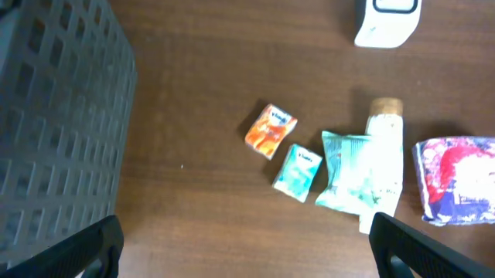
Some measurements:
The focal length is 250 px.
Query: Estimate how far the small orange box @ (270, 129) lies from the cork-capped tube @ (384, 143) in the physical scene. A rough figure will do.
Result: The Euclidean distance from the cork-capped tube @ (384, 143) to the small orange box @ (270, 129) measures 176 mm.
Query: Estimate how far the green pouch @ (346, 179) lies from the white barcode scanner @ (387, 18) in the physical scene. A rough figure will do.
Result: The Euclidean distance from the white barcode scanner @ (387, 18) to the green pouch @ (346, 179) measures 271 mm.
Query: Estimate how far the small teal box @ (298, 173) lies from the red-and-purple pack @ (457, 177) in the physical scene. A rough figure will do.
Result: The Euclidean distance from the red-and-purple pack @ (457, 177) to the small teal box @ (298, 173) measures 225 mm.
